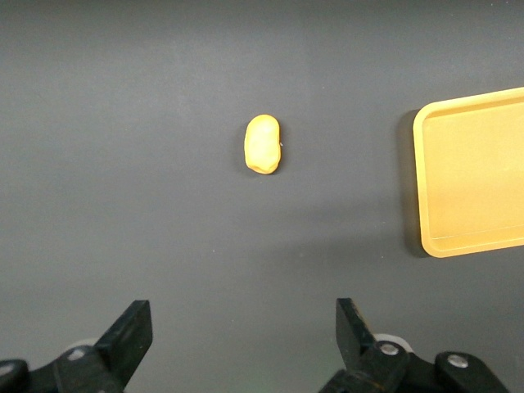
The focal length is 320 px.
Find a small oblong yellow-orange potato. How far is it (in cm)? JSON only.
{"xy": [263, 133], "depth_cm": 49.7}
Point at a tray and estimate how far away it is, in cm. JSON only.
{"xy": [468, 137], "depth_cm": 53.2}
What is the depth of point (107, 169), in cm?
55.1
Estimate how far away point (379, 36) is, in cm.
50.7
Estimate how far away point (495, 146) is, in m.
0.53
